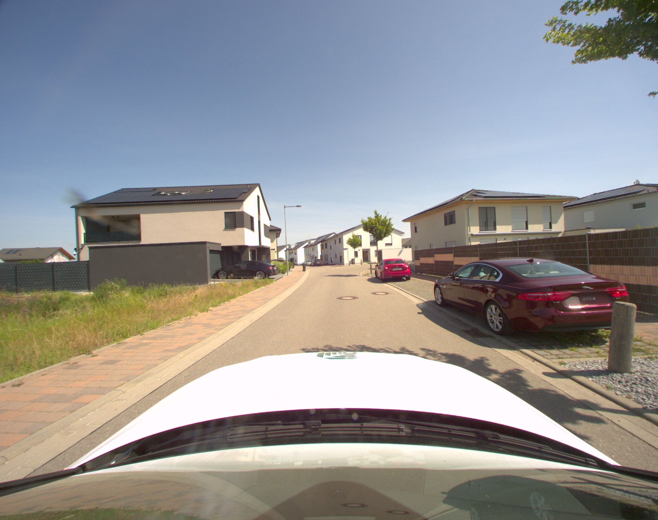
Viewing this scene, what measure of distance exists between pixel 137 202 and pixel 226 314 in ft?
64.7

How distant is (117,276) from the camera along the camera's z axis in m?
17.7

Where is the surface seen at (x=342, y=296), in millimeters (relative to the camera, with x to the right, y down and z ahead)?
(351, 1535, 10094)

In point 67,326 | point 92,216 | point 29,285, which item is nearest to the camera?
point 67,326

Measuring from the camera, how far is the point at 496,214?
21.4 meters

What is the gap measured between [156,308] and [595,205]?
3934 cm

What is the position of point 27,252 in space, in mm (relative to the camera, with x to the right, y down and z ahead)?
(-80584, -1497, 64721)

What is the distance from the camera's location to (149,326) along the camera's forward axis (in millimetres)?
5686

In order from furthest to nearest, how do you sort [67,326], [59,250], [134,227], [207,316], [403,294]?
[59,250]
[134,227]
[403,294]
[207,316]
[67,326]

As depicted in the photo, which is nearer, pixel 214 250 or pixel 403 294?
pixel 403 294

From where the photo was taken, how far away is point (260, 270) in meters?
18.6

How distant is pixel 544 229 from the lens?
72.6 feet

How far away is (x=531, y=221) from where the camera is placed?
21912 millimetres

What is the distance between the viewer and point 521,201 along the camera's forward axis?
21.7 m

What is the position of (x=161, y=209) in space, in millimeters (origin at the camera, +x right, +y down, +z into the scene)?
(-14126, -3949, 20186)

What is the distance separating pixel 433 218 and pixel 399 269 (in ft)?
44.4

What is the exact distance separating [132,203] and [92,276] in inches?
252

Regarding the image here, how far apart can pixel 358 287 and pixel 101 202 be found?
22.5 metres

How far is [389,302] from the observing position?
8.64 meters

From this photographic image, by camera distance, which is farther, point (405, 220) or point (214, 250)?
point (405, 220)

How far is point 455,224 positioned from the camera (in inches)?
879

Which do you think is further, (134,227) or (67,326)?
(134,227)

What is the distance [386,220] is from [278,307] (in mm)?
14415
